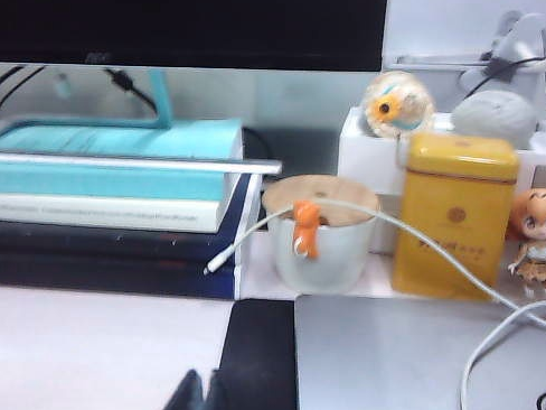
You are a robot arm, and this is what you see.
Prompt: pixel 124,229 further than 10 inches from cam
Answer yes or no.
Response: yes

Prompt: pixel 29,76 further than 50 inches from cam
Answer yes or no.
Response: no

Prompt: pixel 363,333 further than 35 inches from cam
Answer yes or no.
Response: no

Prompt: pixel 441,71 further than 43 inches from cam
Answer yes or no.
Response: no

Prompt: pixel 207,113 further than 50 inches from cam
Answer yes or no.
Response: no

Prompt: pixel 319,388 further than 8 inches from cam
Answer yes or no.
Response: yes

